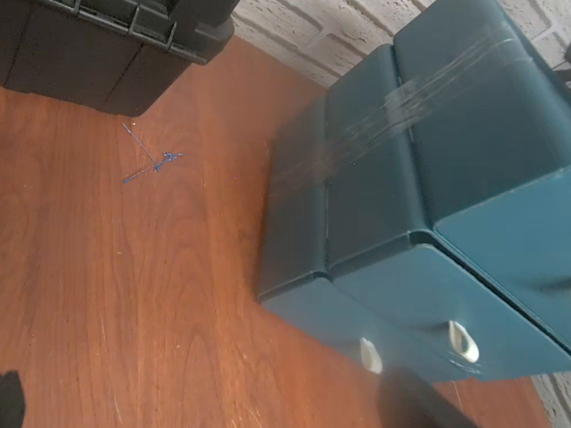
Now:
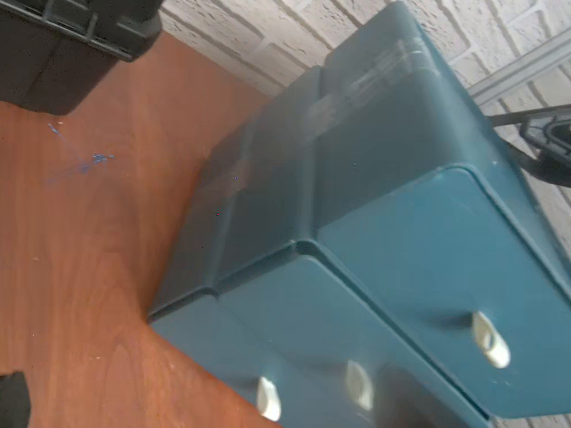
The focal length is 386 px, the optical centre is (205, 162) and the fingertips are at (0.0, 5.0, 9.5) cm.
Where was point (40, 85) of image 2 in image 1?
[119, 90]
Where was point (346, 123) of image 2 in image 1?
[440, 114]
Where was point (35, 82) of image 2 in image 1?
[114, 88]
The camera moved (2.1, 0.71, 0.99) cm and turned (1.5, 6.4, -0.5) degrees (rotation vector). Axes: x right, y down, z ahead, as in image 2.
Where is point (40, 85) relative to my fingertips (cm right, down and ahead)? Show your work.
In image 1: (119, 90)
Lens distortion: small
With the camera's turn undone = (119, 90) rotated by (-1.5, -6.4, 0.5) degrees = (74, 97)
Disparity in x = 74 - 40 = 34 px
Pixels from centre = 74 - 205 = -131 px
Depth = (focal length · move right - pixels from centre · move ahead) / disparity = (386 · 2.1 - (-131) · 0.99) / 34 = (810.6 - (-129.69)) / 34 = 940.29 / 34 = 27.7 cm
Right of the camera ≈ -11.9 cm
Down from the camera ≈ -5.2 cm
Offset = (right, down, depth) - fingertips = (-11.9, -5.2, 27.7) - (0.0, 5.0, 9.5) = (-11.9, -10.2, 18.2) cm
If I closed now, would that point be between the fingertips? no
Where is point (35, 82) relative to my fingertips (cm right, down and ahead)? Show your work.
In image 1: (114, 88)
Lens distortion: small
With the camera's turn undone = (114, 88) rotated by (-1.5, -6.4, 0.5) degrees = (68, 95)
Disparity in x = 68 - 35 = 33 px
Pixels from centre = 68 - 205 = -137 px
Depth = (focal length · move right - pixels from centre · move ahead) / disparity = (386 · 2.1 - (-137) · 0.99) / 33 = (810.6 - (-135.63)) / 33 = 946.23 / 33 = 28.7 cm
Right of the camera ≈ -12.7 cm
Down from the camera ≈ -5.6 cm
Offset = (right, down, depth) - fingertips = (-12.7, -5.6, 28.7) - (0.0, 5.0, 9.5) = (-12.7, -10.6, 19.2) cm
If I closed now, would that point be between the fingertips? no
